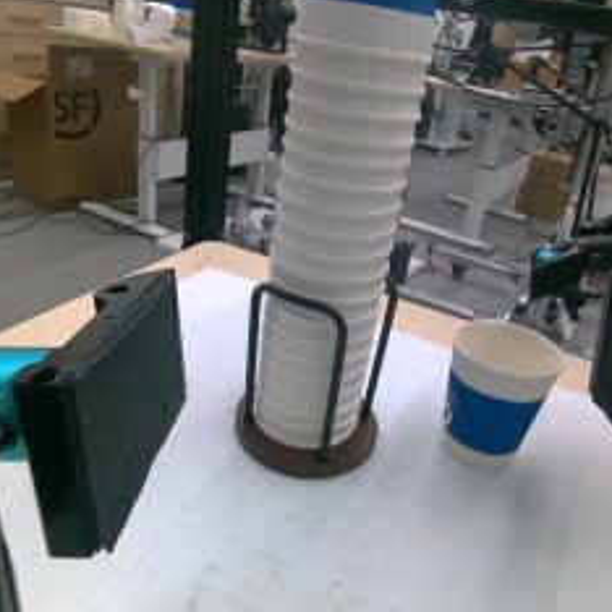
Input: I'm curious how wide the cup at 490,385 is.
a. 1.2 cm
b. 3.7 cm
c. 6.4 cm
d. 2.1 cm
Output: c
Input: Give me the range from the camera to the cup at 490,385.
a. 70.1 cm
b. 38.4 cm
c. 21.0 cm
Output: b
